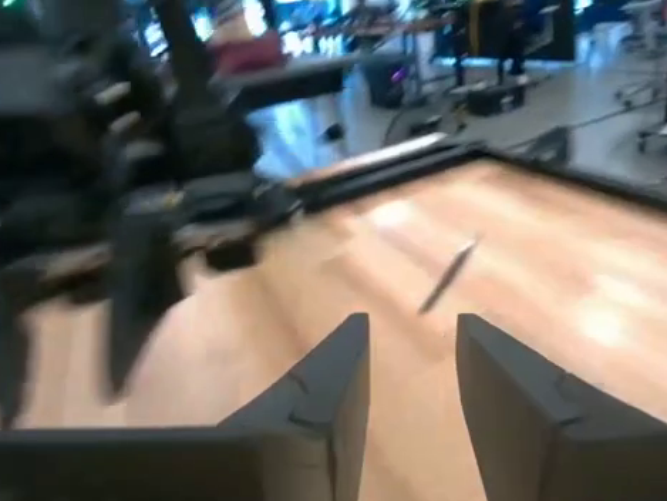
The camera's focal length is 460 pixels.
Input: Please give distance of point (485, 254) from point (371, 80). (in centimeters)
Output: roughly 429.2 centimeters
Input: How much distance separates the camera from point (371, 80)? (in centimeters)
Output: 440.8 centimeters.
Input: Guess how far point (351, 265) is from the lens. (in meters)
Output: Somewhere near 0.476 meters.
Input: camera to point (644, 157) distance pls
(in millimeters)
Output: Approximately 2566 millimeters.
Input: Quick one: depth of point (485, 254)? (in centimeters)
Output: 44.5 centimeters from the camera.
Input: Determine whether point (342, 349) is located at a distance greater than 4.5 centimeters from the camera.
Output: yep
